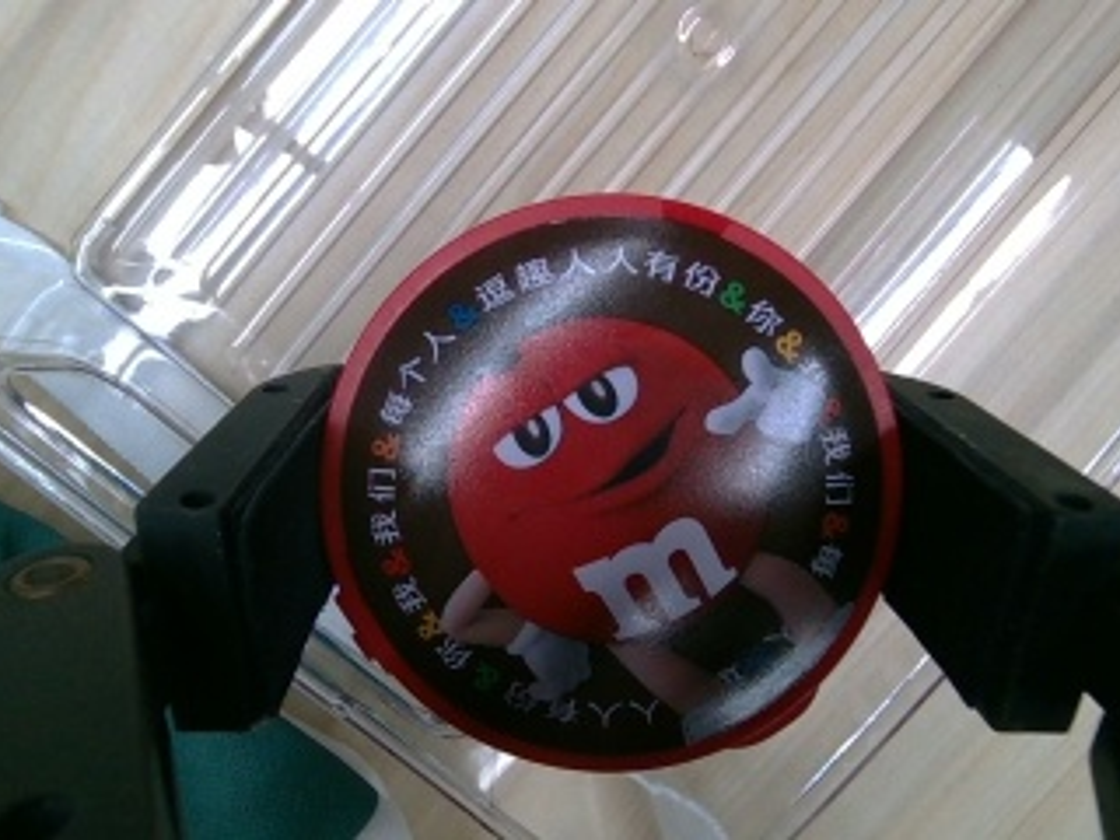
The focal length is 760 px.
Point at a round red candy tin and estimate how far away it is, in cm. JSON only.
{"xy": [614, 439], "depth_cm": 7.1}
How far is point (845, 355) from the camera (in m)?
0.073
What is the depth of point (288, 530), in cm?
7.6
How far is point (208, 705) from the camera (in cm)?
7.1
